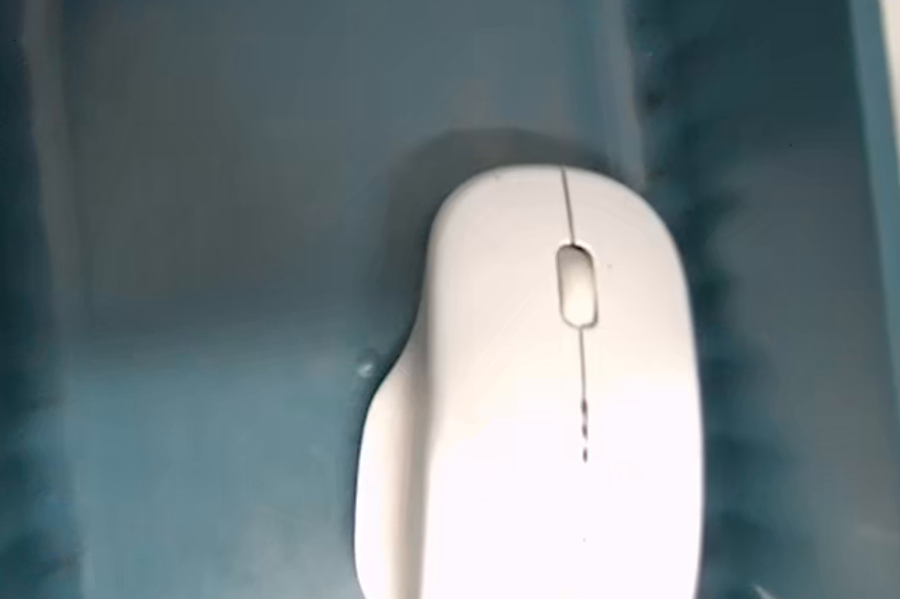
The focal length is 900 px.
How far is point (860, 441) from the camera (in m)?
0.143
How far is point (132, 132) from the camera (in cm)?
18.8
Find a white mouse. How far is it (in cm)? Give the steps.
Pixel: (526, 482)
Edge pixels: (360, 459), (702, 459)
Size in the image = 702 - 360 = 342 px
Actual size: about 6.6 cm
Distance from the camera = focal length * actual size / size in the image = 900 * 6.6 / 342 = 17.4 cm
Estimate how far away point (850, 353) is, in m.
0.143
